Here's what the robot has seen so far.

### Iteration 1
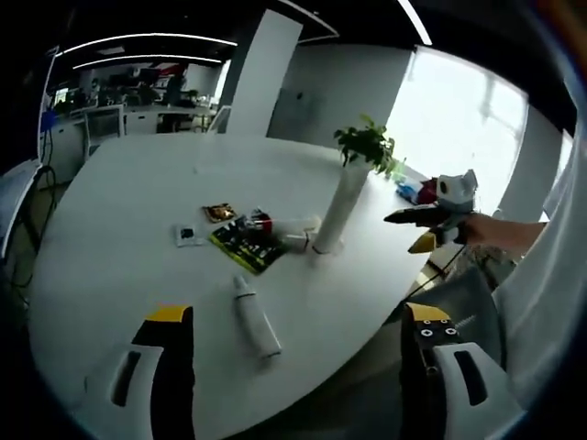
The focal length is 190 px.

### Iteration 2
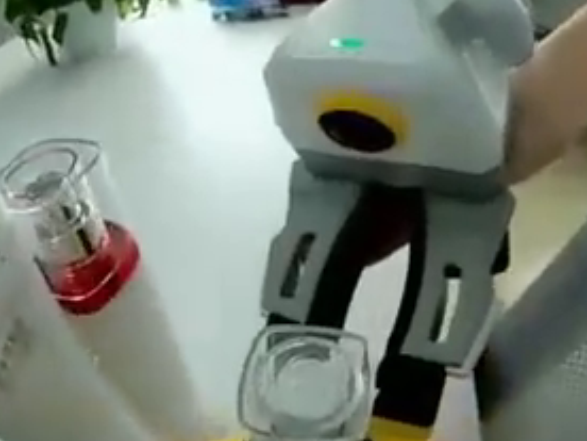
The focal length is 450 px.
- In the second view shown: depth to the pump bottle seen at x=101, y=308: 145 millimetres

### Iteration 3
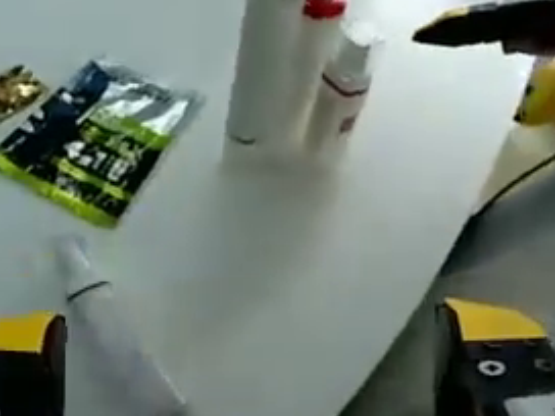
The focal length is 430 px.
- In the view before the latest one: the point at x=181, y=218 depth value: 379 millimetres

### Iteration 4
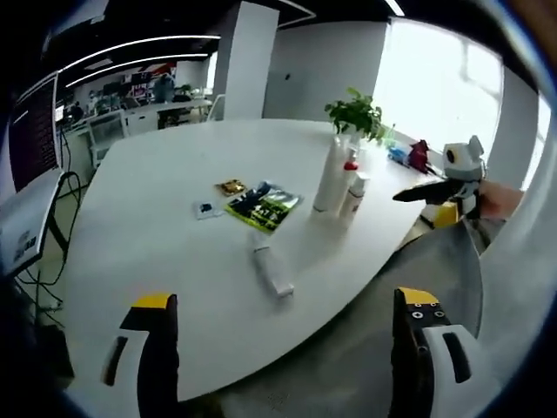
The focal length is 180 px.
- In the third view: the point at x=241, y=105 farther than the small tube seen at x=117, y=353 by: 77 millimetres
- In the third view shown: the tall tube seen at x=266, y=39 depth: 239 millimetres

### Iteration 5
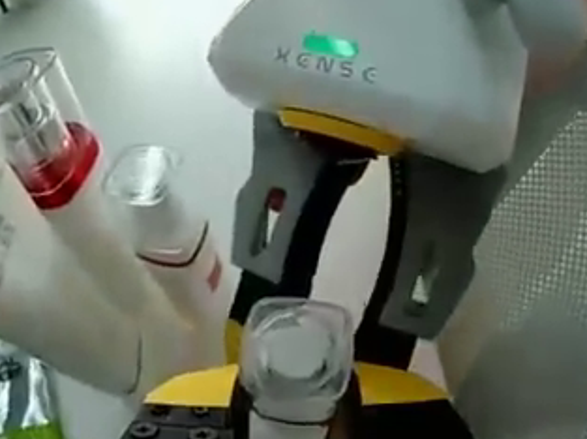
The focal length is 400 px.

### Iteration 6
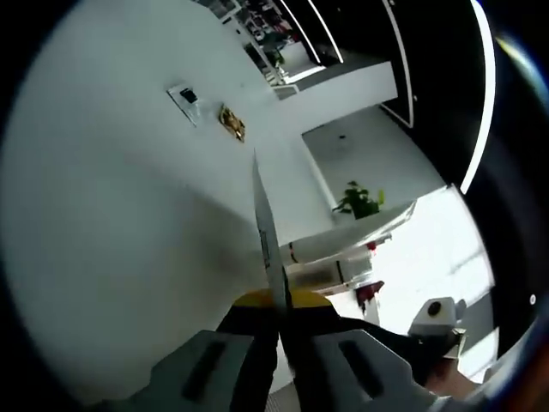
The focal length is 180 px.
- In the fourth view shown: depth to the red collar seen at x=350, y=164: 342 millimetres
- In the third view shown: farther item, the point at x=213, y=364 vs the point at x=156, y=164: The point at x=156, y=164
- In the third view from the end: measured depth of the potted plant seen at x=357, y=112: 912 millimetres
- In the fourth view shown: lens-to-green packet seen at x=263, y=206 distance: 398 millimetres
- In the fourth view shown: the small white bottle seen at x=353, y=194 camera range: 341 millimetres
